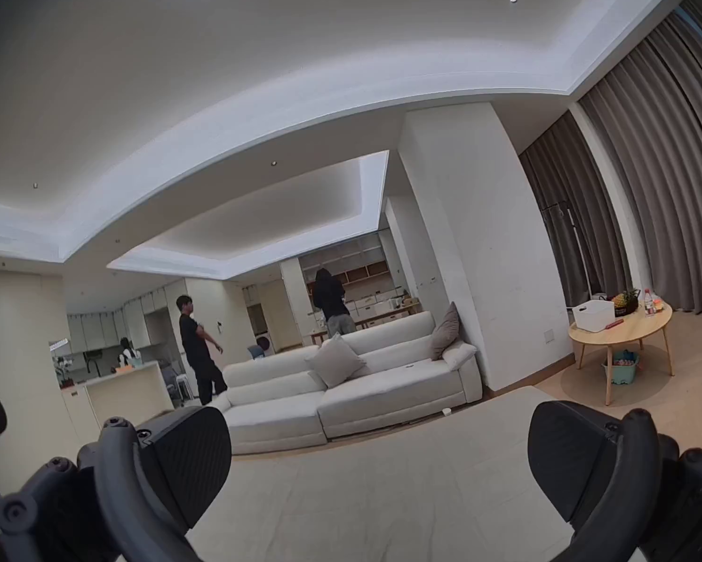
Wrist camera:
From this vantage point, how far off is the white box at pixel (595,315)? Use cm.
~120.0 centimetres
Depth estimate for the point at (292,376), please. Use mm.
~2567 millimetres
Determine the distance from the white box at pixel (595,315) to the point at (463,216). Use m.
~1.152 metres
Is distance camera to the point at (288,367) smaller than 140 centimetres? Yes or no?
no
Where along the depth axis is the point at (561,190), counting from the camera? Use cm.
~263.9 centimetres
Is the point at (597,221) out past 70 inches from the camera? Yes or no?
yes
